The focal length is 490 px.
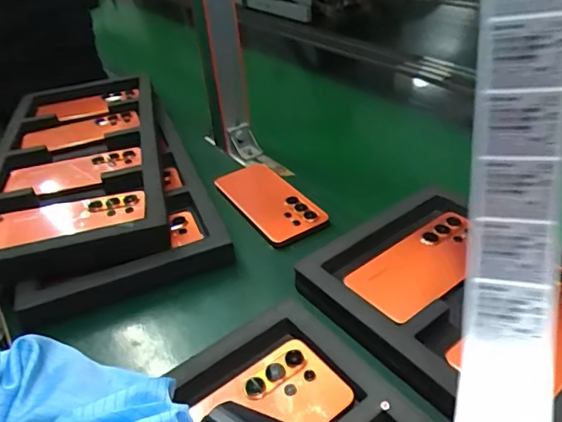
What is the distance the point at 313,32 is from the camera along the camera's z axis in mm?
1276

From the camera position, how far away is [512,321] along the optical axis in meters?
0.28

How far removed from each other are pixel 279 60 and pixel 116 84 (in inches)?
21.95

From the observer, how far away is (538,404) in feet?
0.83

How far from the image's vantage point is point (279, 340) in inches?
16.61

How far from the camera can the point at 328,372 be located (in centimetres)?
39.5

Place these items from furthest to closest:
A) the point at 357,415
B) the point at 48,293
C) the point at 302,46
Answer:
the point at 302,46 → the point at 48,293 → the point at 357,415

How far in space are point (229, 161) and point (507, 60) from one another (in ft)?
1.63

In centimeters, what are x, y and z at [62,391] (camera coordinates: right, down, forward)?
(-12.7, 10.5, 28.3)

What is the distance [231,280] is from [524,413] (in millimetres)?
323

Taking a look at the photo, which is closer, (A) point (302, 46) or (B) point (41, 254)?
(B) point (41, 254)

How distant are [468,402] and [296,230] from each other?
326mm

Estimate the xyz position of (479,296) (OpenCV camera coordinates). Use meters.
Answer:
(0.119, 0.051, 0.291)

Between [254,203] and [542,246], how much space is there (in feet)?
1.22

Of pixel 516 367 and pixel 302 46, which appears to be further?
pixel 302 46

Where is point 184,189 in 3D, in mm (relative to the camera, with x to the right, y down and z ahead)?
(-119, -26, 599)

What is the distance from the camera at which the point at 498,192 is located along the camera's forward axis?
284 millimetres

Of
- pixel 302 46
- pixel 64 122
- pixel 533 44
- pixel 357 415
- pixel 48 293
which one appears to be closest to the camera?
pixel 533 44

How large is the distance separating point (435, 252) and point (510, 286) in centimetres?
22.2

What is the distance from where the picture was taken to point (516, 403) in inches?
10.16

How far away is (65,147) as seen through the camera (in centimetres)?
67.4

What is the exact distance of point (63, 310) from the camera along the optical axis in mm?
475
